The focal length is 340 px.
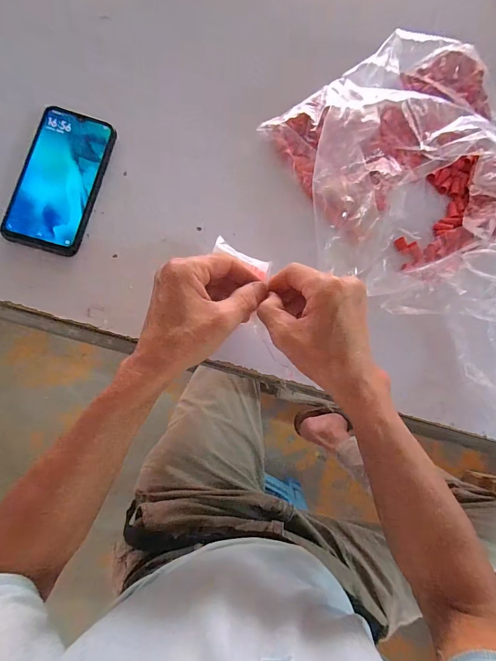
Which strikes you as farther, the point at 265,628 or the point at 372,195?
the point at 372,195

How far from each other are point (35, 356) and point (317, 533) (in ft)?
3.55

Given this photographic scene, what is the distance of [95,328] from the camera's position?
1.250 ft

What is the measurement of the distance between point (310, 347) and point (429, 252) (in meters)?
0.25

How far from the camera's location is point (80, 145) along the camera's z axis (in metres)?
0.42

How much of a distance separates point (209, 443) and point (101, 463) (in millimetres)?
240

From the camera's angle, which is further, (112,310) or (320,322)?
(112,310)

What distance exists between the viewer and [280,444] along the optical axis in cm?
106.9

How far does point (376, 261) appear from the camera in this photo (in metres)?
0.38

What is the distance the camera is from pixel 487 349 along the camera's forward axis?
14.76 inches

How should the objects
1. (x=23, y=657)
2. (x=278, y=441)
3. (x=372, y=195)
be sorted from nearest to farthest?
(x=23, y=657), (x=372, y=195), (x=278, y=441)

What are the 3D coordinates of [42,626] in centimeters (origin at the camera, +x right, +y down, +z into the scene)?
(-15.7, 22.8, 25.4)

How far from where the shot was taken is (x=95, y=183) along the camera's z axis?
40.9 centimetres

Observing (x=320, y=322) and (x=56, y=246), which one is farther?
(x=56, y=246)

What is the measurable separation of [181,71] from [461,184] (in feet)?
1.25

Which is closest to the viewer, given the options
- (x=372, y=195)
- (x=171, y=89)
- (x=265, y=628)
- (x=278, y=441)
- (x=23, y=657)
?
(x=23, y=657)

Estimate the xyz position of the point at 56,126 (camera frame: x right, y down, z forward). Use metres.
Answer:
(-0.209, -0.222, 0.417)

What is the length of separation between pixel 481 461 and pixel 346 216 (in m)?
1.21

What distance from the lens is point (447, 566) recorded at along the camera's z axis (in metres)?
0.27

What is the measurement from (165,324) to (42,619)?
248 mm

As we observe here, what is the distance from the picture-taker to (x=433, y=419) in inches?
15.44

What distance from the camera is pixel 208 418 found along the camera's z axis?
536 mm

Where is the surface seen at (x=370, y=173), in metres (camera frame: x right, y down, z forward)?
(0.141, -0.175, 0.399)
